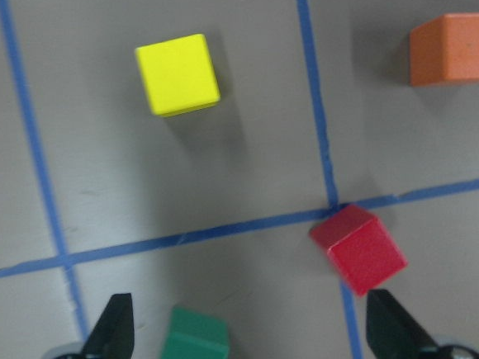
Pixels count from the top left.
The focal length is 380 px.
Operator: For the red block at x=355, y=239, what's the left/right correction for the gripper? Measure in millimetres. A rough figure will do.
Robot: right 93
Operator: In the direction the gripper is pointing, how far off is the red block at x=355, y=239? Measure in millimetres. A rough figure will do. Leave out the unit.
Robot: 133
